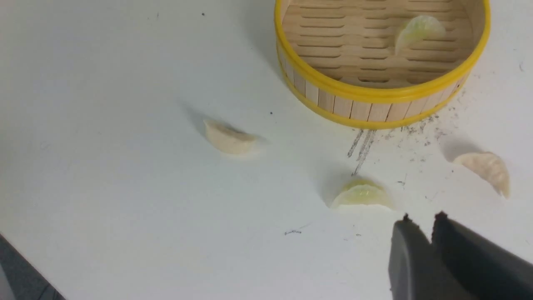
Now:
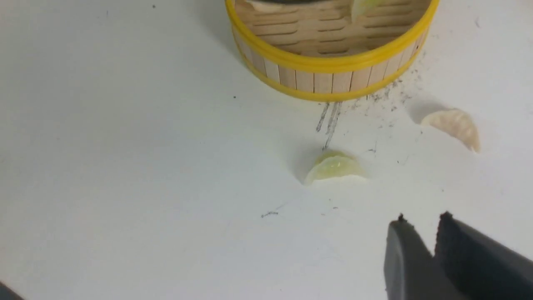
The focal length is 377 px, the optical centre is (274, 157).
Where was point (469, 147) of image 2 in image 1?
[498, 192]
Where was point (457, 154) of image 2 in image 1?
[486, 198]
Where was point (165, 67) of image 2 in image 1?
[207, 75]
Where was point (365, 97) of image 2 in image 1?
[400, 129]
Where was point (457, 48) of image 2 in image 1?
[498, 90]
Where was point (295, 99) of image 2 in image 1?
[329, 122]
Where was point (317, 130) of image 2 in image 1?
[348, 155]
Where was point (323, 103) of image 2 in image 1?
[357, 129]
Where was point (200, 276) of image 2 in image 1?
[218, 284]
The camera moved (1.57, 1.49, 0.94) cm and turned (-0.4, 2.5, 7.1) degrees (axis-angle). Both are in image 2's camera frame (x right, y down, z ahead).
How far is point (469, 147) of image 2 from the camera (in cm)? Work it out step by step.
Match in image 1: (498, 192)
Lens distortion: small
With the camera's turn undone = (498, 192) rotated by (0.4, -2.5, -7.1) degrees = (479, 162)
Shift in y = 162 − 147 = 15 px
Pixels from centre = 162 − 157 = 5 px
Depth = (focal length × move down − pixels from centre × move ahead) / shift = (377 × 1.49 − 5 × 0.94) / 15 = (561.73 − 4.7) / 15 = 557.03 / 15 = 37.1 cm
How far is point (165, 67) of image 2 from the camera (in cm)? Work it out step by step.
Match in image 1: (207, 75)
Lens distortion: small
With the camera's turn undone = (207, 75) rotated by (0.4, -2.5, -7.1) degrees = (180, 82)
Shift in x = 180 − 165 = 15 px
Pixels from centre = 180 − 274 = -94 px
Depth = (focal length × move right − pixels from centre × move ahead) / shift = (377 × 1.57 − (-94) × 0.94) / 15 = (591.89 − (-88.36)) / 15 = 680.25 / 15 = 45.4 cm
